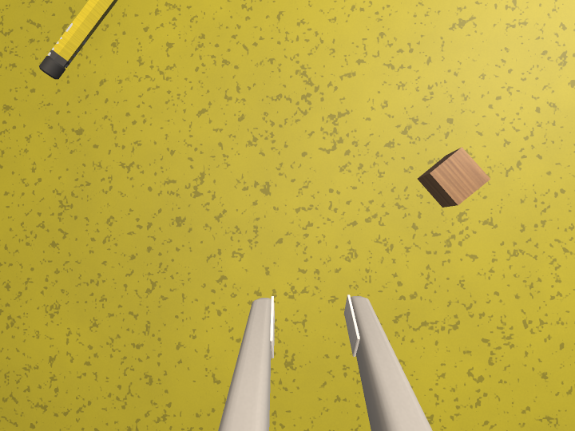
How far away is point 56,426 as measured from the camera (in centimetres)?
17.0

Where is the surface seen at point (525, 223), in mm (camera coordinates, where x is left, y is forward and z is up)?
(-125, 154, -4)

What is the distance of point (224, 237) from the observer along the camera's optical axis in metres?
0.166

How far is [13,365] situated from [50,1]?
8.66 inches

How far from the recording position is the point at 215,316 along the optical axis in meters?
0.165

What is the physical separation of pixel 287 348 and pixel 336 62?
0.161m

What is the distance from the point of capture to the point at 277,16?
0.553 ft

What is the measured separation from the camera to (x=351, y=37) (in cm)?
16.5

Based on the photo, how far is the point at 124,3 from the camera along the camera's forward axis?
17.6 cm

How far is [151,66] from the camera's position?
0.173 metres

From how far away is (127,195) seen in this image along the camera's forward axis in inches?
6.75

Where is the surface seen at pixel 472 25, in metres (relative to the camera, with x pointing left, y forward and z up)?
(-0.101, 0.160, 0.103)

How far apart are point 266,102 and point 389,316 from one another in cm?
13.6

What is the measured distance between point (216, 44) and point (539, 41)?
0.581ft
